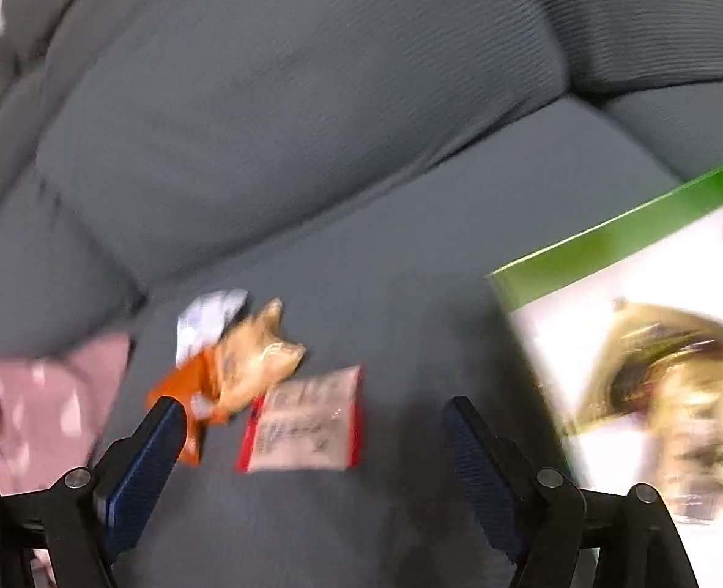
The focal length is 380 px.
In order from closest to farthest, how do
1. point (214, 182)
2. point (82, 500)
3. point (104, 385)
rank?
point (82, 500) < point (214, 182) < point (104, 385)

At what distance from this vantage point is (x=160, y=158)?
369 mm

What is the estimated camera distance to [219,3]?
28.0 centimetres

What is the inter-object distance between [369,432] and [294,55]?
13.17 inches

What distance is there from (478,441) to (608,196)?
0.904 ft

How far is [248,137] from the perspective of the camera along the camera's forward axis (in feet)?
1.160

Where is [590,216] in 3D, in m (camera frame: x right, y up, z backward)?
(0.186, 0.061, -0.258)

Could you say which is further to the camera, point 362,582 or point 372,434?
point 372,434

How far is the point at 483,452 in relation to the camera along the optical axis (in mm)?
87

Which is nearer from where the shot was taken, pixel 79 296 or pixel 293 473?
pixel 293 473

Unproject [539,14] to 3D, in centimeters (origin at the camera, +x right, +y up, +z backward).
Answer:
(21.1, 30.8, -30.1)

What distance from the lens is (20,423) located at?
1.591ft

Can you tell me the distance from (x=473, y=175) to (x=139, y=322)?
0.524 meters

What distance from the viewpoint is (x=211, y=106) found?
0.335 metres

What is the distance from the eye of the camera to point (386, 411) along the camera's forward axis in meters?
0.236

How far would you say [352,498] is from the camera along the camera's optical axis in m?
0.205

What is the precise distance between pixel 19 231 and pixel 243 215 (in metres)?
0.463
